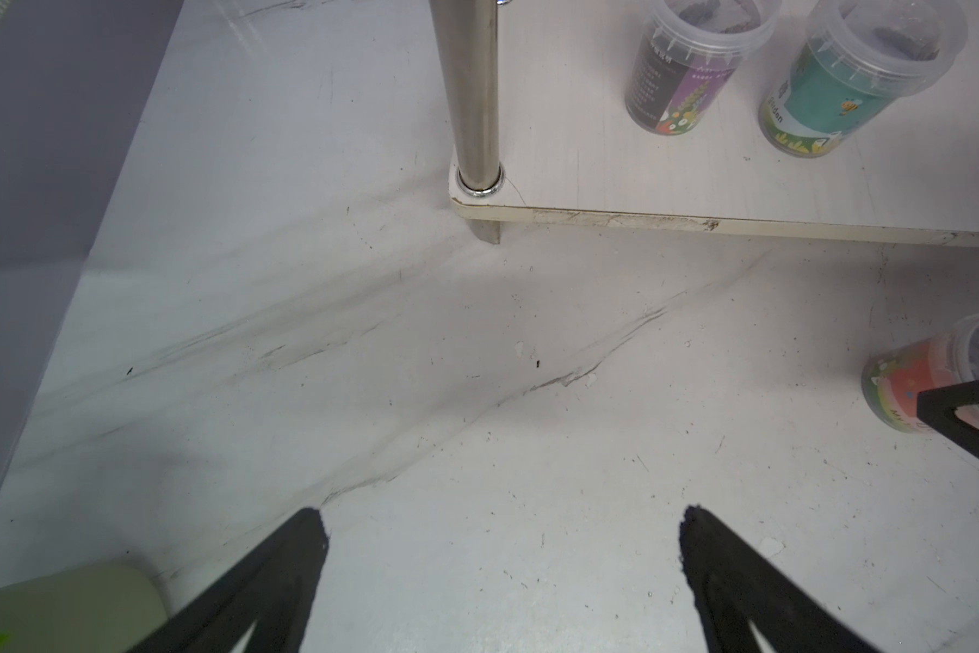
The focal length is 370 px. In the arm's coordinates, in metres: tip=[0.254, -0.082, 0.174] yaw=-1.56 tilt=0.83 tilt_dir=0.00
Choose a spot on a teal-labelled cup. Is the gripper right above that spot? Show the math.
Teal-labelled cup: at (834, 96)
Spot straight below the gripper: (505, 492)
Offset right in the image ≈ 0.181 m
Offset up in the image ≈ 0.192 m
Image right, in the arm's axes = (cos(yaw), sin(yaw)) = (cos(-1.56), sin(-1.56)) = (0.011, -1.000)
Image up, in the arm's axes = (-sin(yaw), cos(yaw)) = (1.000, 0.011)
Move = offset right × image right + offset up × image up = 0.181 × (0.011, -1.000) + 0.192 × (1.000, 0.011) = (0.194, -0.179) m
Target = tip + move = (0.254, -0.082) + (0.194, -0.179) = (0.448, -0.261) m
Length of the move = √(0.194² + (-0.179)²) = 0.264 m
Lined up (within 0.02 m)? 0.264 ≥ 0.02, so no
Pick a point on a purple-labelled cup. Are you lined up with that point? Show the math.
Purple-labelled cup: at (685, 74)
Spot straight below the gripper: (505, 492)
Offset right in the image ≈ 0.100 m
Offset up in the image ≈ 0.205 m
Image right, in the arm's axes = (cos(yaw), sin(yaw)) = (cos(-1.56), sin(-1.56)) = (0.011, -1.000)
Image up, in the arm's axes = (-sin(yaw), cos(yaw)) = (1.000, 0.011)
Move = offset right × image right + offset up × image up = 0.100 × (0.011, -1.000) + 0.205 × (1.000, 0.011) = (0.206, -0.098) m
Target = tip + move = (0.254, -0.082) + (0.206, -0.098) = (0.460, -0.180) m
Length of the move = √(0.206² + (-0.098)²) = 0.228 m
Lined up (within 0.02 m)? 0.228 ≥ 0.02, so no
